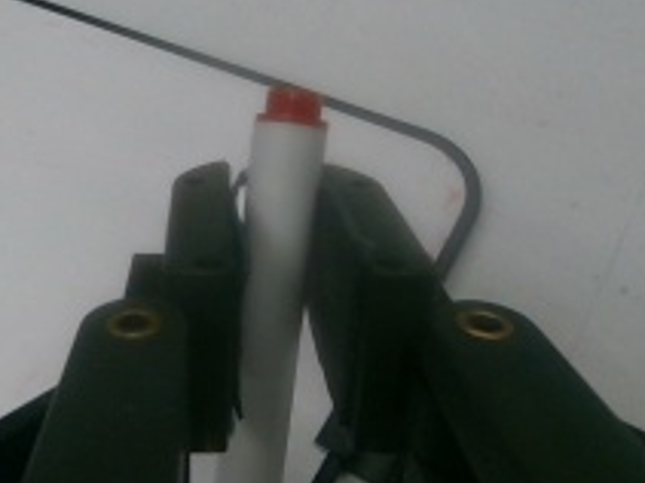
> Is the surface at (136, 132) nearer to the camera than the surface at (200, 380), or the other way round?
The surface at (200, 380).
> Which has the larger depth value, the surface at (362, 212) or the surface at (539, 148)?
The surface at (539, 148).
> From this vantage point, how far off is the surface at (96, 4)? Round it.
Roughly 22 cm.
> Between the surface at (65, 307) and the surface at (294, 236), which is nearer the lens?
The surface at (294, 236).
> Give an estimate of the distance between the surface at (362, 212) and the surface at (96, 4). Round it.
Roughly 17 cm.
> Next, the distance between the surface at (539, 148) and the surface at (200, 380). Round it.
Roughly 12 cm.
